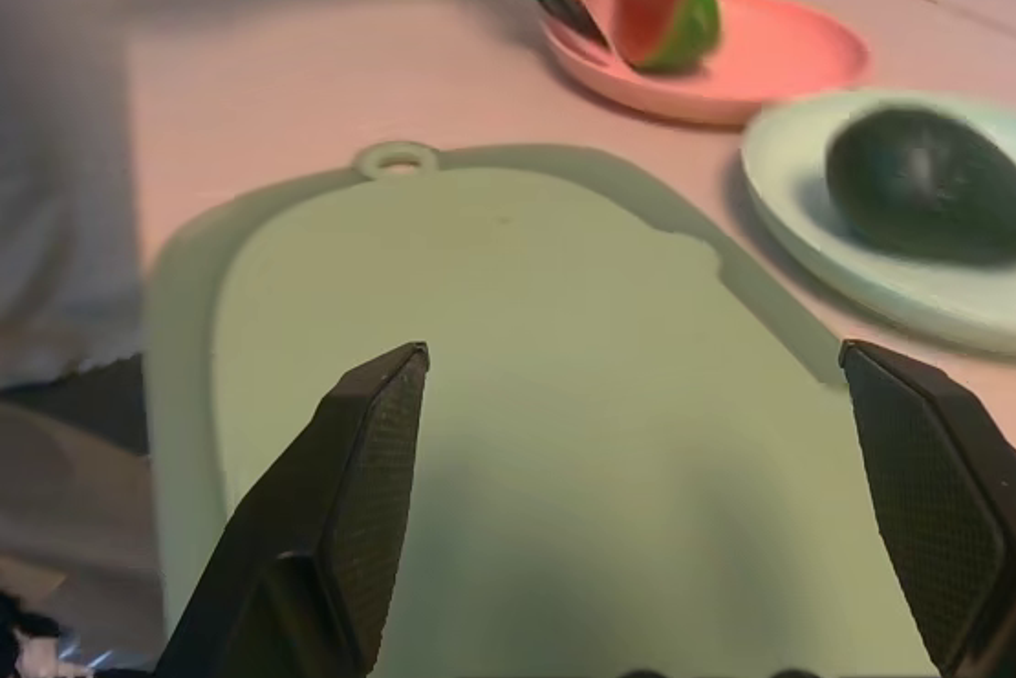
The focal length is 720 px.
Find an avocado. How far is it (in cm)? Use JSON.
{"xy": [921, 185], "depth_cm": 27.5}
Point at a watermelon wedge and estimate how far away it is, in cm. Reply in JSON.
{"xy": [665, 30], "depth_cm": 40.2}
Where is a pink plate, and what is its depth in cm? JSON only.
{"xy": [782, 50], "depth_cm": 45.4}
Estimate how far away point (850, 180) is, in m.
0.287
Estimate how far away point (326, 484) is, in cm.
8.7
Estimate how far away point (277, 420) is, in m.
0.218
